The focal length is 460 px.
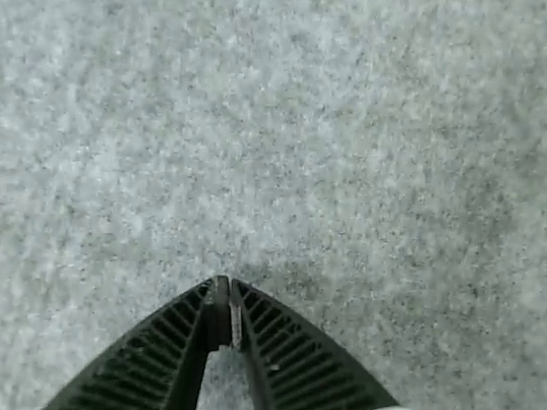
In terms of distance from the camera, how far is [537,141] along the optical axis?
143 mm

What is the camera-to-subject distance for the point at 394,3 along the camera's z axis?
0.14m

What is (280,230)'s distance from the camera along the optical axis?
13.7 centimetres

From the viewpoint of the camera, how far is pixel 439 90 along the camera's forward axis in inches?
5.63

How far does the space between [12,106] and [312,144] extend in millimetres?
92

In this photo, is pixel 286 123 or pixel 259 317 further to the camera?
pixel 286 123

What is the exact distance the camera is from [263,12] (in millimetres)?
144

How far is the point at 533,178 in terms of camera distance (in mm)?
142

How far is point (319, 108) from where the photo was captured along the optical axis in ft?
0.46

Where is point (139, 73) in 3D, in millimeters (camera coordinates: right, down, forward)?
(-41, -40, 140)

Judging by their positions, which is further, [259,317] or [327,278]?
[327,278]

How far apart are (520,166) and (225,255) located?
9.1 centimetres

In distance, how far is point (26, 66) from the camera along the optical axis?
0.14m

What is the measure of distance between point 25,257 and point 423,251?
118mm

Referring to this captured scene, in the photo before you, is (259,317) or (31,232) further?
(31,232)

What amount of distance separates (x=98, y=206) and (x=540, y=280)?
13.2 cm

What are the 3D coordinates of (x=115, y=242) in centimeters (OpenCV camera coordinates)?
(-4.7, 1.1, 13.5)

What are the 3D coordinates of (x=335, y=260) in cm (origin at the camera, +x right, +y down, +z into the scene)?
(1.8, 1.6, 13.7)

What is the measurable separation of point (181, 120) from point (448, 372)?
107mm

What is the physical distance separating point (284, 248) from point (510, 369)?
0.07 m

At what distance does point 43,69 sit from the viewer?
0.457ft
